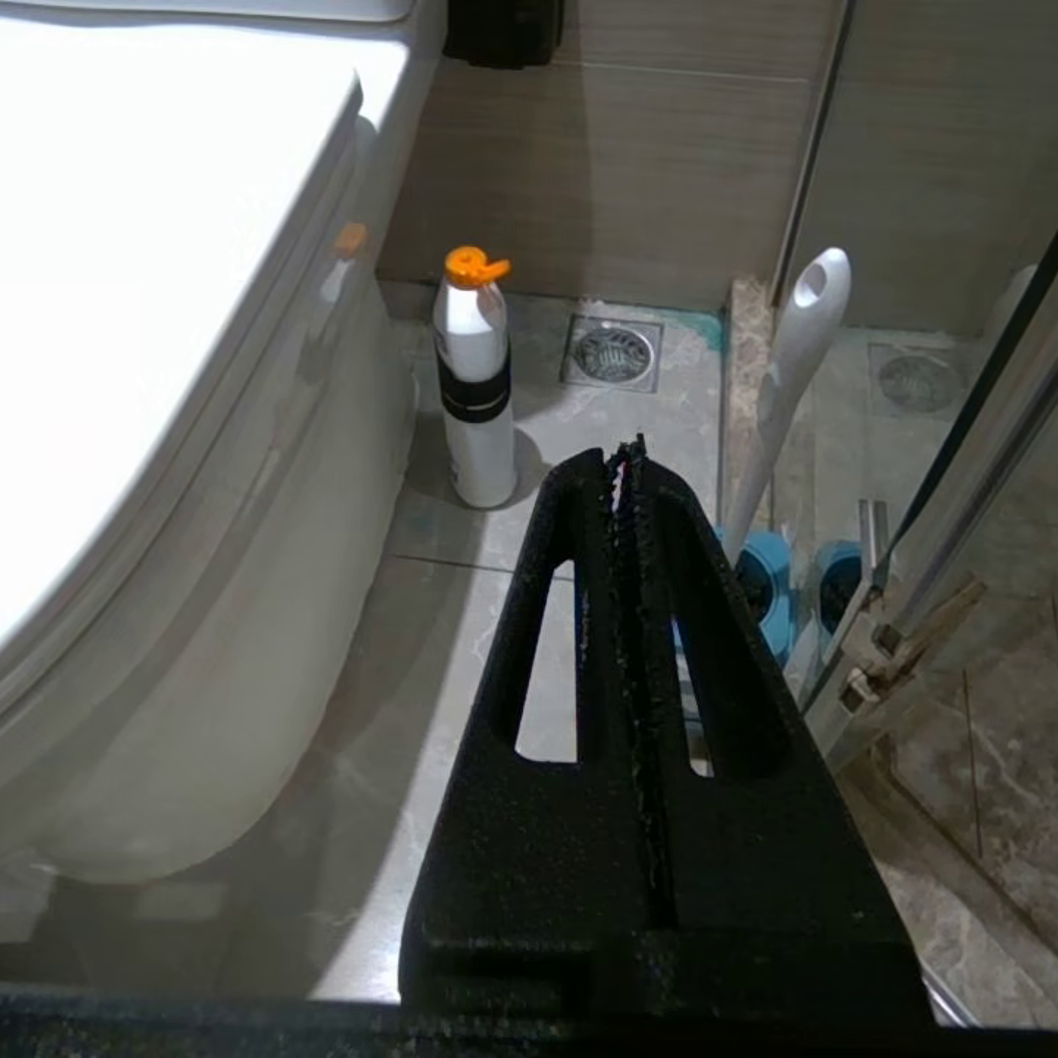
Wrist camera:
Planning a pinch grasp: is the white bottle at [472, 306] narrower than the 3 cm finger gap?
nope
